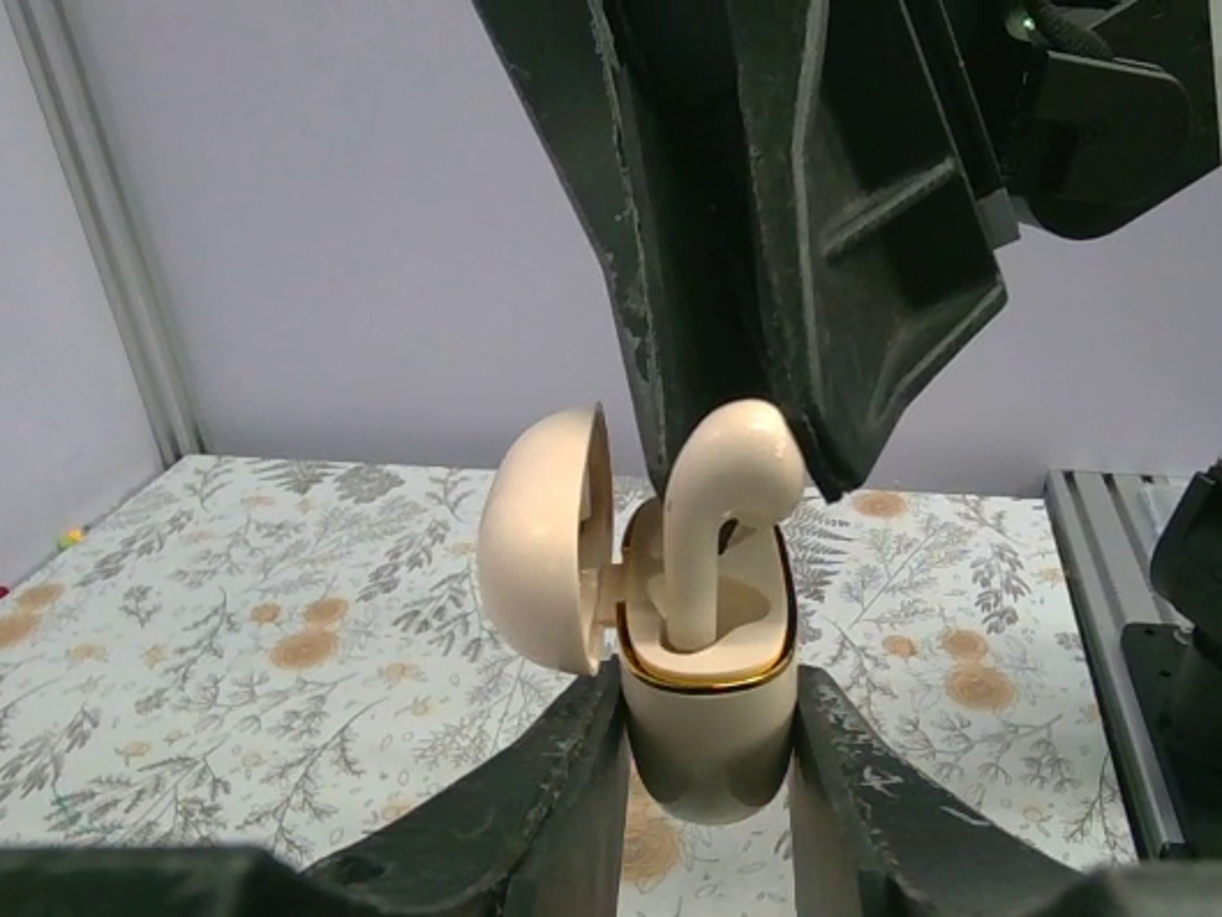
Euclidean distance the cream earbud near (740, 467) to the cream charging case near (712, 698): 1.1 in.
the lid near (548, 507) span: 1.2 in.
